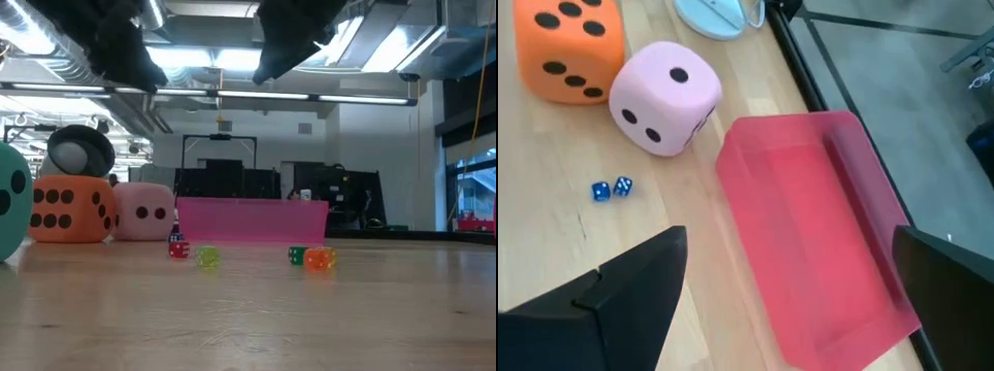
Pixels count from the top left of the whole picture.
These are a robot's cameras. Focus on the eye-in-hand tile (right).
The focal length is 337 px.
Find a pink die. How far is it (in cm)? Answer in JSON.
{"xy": [663, 98], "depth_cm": 27.6}
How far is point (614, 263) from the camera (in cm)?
7.7
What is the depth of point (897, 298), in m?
0.408
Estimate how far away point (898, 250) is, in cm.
10.5
